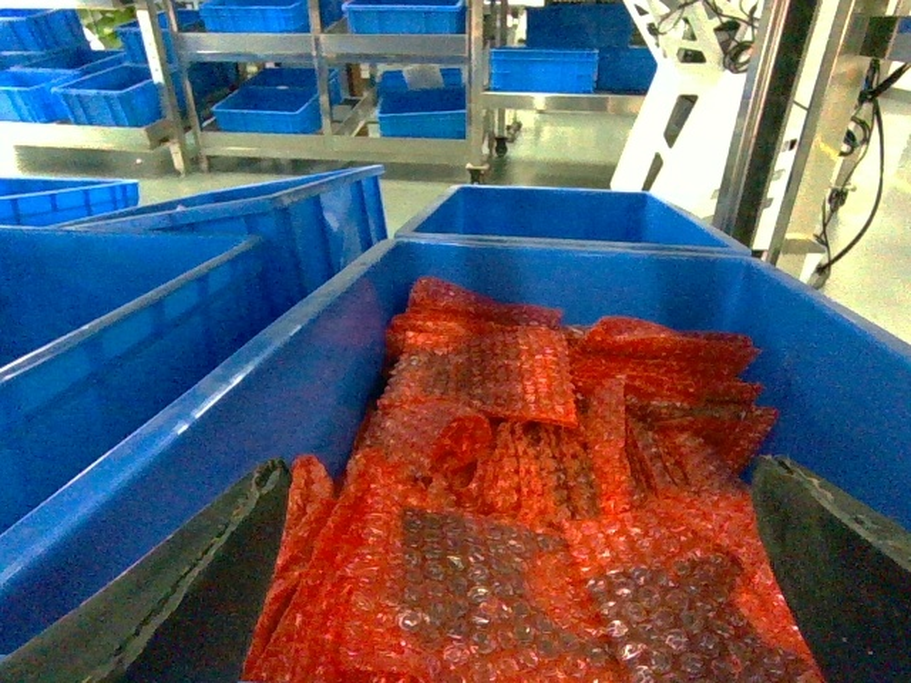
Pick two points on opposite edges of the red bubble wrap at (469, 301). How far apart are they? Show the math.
Actual size ≈ 14.0 cm
Endpoints: (411, 293), (561, 314)
Size in pixels = √((561 - 411)² + (314 - 293)²) = 151 px
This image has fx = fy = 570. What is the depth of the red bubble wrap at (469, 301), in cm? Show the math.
Distance = focal length × actual size / size in pixels = 570 × 14.0 / 151 = 52.8 cm
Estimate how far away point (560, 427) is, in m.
0.400
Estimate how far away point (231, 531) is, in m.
0.081
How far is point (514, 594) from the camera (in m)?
0.247
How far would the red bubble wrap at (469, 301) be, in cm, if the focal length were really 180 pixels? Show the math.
Distance = focal length × actual size / size in pixels = 180 × 14.0 / 151 = 16.7 cm
